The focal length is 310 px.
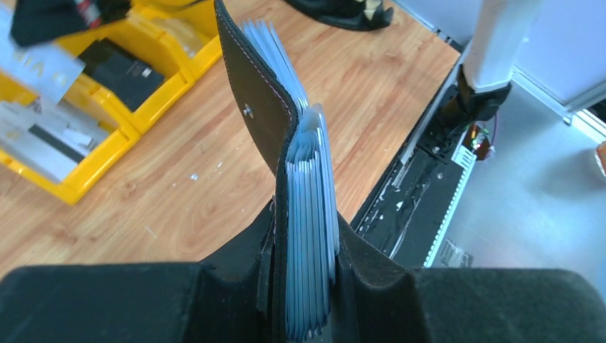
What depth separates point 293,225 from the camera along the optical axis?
94mm

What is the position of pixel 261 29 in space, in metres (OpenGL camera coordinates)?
(-0.018, 0.060, -0.132)

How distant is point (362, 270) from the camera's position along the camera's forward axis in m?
0.077

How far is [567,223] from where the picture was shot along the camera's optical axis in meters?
0.607

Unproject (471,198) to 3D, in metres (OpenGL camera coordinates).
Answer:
(0.312, -0.050, -0.569)

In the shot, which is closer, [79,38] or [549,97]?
[79,38]

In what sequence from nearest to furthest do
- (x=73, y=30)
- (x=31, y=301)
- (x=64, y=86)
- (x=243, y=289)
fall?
(x=31, y=301)
(x=243, y=289)
(x=73, y=30)
(x=64, y=86)

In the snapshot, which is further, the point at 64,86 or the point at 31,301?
the point at 64,86

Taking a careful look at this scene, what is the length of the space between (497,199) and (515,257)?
0.109m

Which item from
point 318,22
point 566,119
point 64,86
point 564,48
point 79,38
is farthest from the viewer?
point 566,119

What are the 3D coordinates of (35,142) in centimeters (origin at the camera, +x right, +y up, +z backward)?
(-34.2, 3.6, -40.2)

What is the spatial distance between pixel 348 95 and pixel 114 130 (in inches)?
15.30

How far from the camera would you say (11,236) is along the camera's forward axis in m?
0.371

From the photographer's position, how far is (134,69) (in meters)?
0.472

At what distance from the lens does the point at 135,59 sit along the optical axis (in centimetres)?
48.4

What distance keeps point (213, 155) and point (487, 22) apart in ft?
1.354

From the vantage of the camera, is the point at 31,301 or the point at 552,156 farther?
the point at 552,156

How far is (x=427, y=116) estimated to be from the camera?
0.624m

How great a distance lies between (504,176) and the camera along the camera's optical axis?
61.4 cm

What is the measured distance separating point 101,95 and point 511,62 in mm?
544

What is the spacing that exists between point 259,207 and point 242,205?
1.00 inches

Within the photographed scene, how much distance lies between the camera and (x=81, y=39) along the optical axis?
0.465 meters

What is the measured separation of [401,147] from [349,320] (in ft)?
1.775
